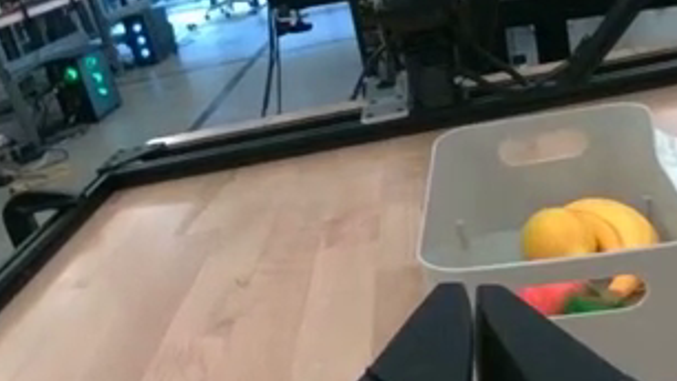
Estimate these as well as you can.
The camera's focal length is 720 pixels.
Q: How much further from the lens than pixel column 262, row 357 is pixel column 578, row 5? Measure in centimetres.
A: My estimate is 57.5 cm.
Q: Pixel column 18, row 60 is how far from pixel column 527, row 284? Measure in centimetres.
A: Around 454.7 cm, point to point.
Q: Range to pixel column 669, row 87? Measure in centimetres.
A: Approximately 69.4 cm.
